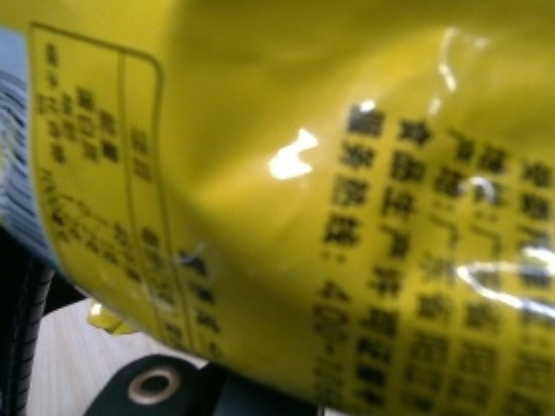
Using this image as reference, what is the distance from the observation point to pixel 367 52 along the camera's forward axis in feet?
0.185

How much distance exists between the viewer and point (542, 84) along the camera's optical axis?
0.176ft

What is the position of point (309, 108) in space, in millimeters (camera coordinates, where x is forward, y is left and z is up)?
(57, -4, 13)

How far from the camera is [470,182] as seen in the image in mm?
54

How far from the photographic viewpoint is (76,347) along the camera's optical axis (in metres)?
0.317

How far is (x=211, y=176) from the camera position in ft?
0.190

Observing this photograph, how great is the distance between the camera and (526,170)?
5.4 cm

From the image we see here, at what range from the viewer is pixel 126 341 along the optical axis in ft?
1.040

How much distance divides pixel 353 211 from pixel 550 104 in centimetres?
2.9

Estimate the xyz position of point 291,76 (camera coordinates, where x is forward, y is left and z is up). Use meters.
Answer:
(0.057, -0.002, 0.017)

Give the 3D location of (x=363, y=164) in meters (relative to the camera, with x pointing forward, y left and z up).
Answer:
(0.055, -0.011, 0.006)

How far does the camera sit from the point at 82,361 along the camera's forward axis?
11.92 inches

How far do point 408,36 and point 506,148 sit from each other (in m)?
0.019

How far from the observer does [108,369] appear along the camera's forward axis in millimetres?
292
